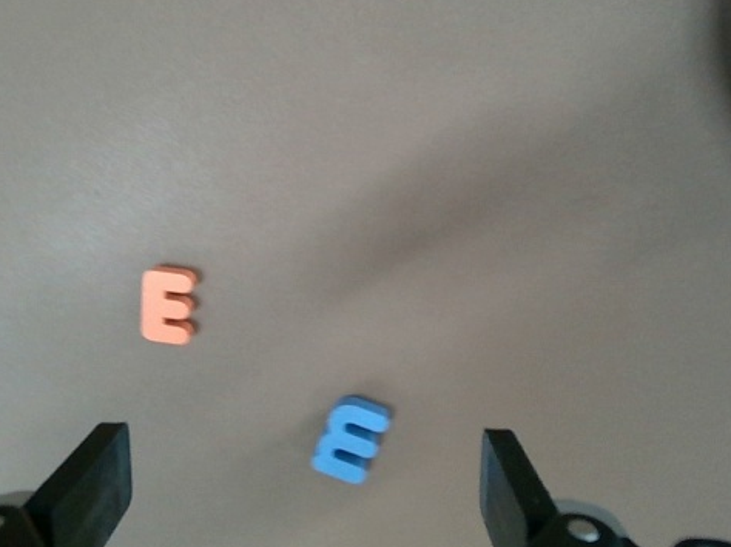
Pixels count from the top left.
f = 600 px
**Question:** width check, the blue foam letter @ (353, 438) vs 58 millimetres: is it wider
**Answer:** No

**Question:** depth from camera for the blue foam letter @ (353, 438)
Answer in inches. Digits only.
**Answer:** 10.1

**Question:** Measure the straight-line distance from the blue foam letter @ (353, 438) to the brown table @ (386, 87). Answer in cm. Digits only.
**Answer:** 14.8

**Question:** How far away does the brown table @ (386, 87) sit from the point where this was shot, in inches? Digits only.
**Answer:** 9.0

